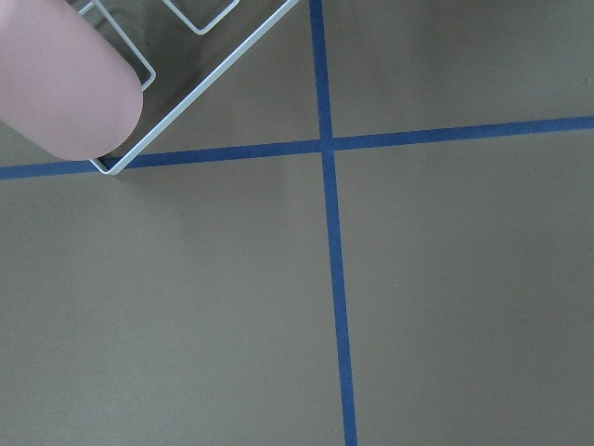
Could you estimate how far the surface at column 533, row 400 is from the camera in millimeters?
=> 347 mm.
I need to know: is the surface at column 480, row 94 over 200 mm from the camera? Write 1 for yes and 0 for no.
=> 1
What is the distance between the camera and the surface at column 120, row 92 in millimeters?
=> 259 mm.
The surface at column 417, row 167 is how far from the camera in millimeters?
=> 339 mm.
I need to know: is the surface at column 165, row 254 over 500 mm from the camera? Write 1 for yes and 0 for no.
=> 0
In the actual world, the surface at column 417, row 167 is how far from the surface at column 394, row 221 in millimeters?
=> 46 mm.
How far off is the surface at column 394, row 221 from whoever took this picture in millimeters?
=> 341 mm.
